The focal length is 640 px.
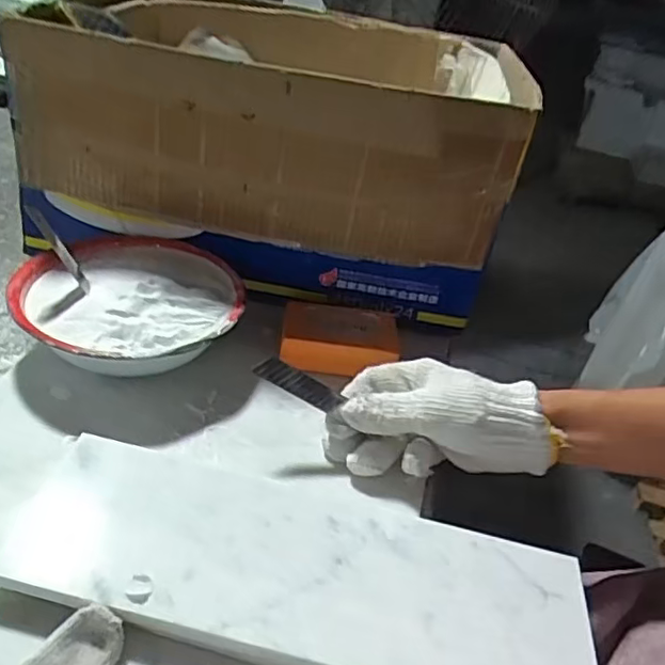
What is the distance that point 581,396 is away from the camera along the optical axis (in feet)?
1.288

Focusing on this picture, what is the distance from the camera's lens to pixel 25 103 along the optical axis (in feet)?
1.633

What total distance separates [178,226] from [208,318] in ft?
0.378

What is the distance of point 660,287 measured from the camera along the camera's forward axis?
147.9 centimetres

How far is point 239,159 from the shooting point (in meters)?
0.495

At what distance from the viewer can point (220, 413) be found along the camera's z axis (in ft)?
1.486

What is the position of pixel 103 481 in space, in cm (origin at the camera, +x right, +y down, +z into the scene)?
(-13.2, 8.6, 36.2)

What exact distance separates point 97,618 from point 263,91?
355 mm

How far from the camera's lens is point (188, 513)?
1.156 feet

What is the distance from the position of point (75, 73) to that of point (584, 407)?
427 mm

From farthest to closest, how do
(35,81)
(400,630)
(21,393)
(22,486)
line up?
(35,81)
(21,393)
(22,486)
(400,630)

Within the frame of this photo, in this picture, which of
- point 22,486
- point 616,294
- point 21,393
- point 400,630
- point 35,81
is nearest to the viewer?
point 400,630

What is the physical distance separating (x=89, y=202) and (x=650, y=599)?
20.09 inches

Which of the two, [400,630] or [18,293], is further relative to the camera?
[18,293]

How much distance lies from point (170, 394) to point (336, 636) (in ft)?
0.718

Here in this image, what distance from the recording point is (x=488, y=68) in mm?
575

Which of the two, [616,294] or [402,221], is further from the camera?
[616,294]

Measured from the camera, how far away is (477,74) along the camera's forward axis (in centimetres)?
59.9

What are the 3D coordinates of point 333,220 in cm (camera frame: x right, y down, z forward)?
(0.1, -9.1, 52.2)

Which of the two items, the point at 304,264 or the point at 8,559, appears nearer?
the point at 8,559

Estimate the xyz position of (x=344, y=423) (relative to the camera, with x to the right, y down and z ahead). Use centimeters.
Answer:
(0.8, 6.0, 42.3)

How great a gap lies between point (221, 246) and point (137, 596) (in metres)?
0.313

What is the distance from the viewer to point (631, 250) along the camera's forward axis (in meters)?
2.224
